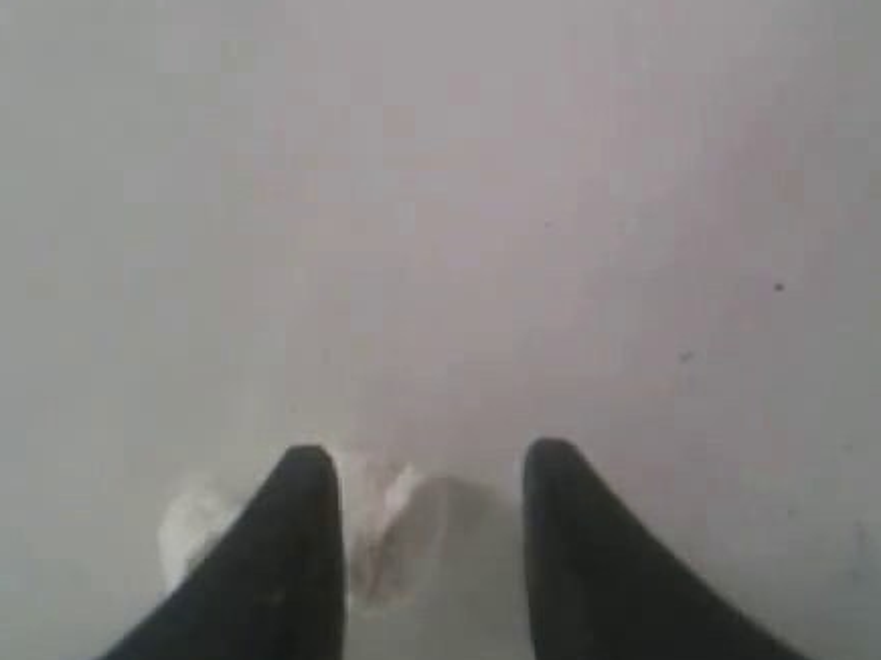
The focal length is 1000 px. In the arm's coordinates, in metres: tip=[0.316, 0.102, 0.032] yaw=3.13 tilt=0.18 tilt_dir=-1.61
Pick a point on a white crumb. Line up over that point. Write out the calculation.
White crumb: at (385, 527)
Spot straight below the gripper: (420, 470)
Error right in the picture: about -0.005 m
Error up in the picture: about -0.008 m
Picture right, in the arm's axes = (cos(yaw), sin(yaw)) = (cos(3.13), sin(3.13)) = (-1.000, 0.012)
Picture up, in the arm's axes = (-sin(yaw), cos(yaw)) = (-0.012, -1.000)
Move = error right * picture right + error up * picture up = -0.005 * (-1.000, 0.012) + (-0.008) * (-0.012, -1.000) = (0.005, 0.008) m
Goal = tip + move = (0.316, 0.102) + (0.005, 0.008) = (0.321, 0.110) m
Distance to move = sqrt(0.005^2 + 0.008^2) = 0.009 m
Already lined up (within 0.02 m)? 0.009 < 0.02, so yes
